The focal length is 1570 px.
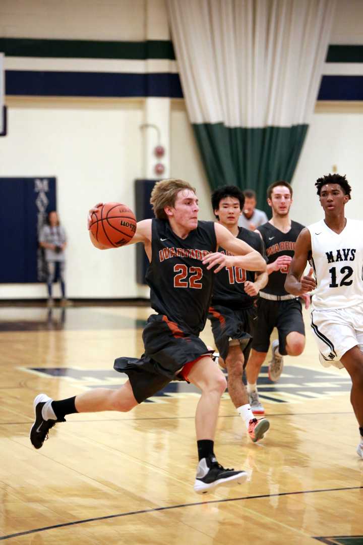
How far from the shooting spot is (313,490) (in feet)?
27.0

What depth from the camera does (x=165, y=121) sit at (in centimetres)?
2995

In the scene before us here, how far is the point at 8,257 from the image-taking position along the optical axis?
30.0 metres

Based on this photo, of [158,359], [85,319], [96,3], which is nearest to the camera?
[158,359]

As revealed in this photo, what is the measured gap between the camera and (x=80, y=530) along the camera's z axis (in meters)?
7.01

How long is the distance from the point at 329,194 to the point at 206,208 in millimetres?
21360

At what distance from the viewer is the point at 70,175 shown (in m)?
30.1

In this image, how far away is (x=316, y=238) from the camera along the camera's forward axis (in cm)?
971

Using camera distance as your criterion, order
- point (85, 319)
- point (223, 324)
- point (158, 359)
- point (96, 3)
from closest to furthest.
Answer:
point (158, 359) → point (223, 324) → point (85, 319) → point (96, 3)

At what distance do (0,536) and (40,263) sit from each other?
76.5ft

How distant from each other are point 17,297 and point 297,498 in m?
22.7

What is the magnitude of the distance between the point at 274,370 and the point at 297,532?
23.0ft

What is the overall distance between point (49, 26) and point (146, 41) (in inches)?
73.9

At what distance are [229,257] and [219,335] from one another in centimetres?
279

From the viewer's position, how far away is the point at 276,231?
42.2 feet

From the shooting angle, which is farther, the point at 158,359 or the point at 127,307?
the point at 127,307

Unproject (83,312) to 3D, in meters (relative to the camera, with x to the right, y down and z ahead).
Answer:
(-1.72, 0.69, 27.50)

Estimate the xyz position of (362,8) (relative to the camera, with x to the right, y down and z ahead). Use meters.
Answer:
(3.59, -5.22, 31.04)

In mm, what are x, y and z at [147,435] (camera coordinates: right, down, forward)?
(-234, 1120, 10793)

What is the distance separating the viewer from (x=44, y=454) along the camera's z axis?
9729 millimetres

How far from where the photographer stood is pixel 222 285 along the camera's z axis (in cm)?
1141

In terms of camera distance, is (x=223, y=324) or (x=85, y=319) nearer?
(x=223, y=324)

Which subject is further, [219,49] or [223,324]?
[219,49]
